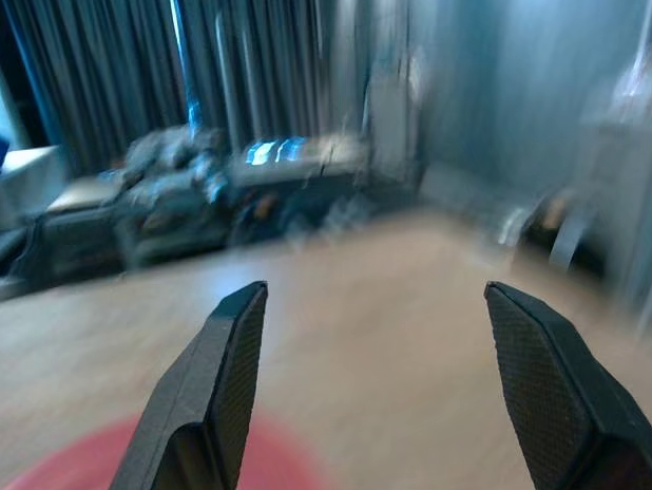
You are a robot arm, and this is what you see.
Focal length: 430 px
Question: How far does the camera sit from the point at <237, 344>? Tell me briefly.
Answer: The point at <237, 344> lies at roughly 79 mm from the camera.

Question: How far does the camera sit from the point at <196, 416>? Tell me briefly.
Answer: The point at <196, 416> lies at roughly 65 mm from the camera.

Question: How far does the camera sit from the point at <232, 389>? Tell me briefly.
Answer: The point at <232, 389> lies at roughly 75 mm from the camera.

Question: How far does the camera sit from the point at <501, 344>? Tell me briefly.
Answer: The point at <501, 344> lies at roughly 100 mm from the camera.

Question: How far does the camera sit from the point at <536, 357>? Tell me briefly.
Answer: The point at <536, 357> lies at roughly 81 mm from the camera.

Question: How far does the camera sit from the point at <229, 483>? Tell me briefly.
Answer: The point at <229, 483> lies at roughly 77 mm from the camera.

